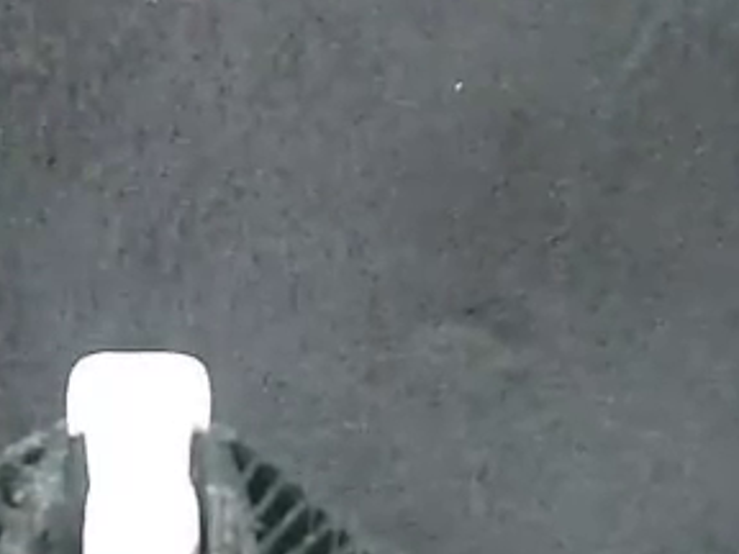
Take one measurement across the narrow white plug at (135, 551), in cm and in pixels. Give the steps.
True size ≈ 1.2 cm
Edges: (83, 551), (198, 551)
Apparent size = 198 - 83 = 115 px
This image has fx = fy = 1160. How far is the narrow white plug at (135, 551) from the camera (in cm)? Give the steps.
Depth = focal length * true size / apparent size = 1160 * 1.2 / 115 = 12.1 cm
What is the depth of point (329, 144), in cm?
19.0
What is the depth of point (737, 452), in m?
0.202
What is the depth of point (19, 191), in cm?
19.4
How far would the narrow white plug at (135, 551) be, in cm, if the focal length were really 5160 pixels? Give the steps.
Depth = focal length * true size / apparent size = 5160 * 1.2 / 115 = 53.8 cm
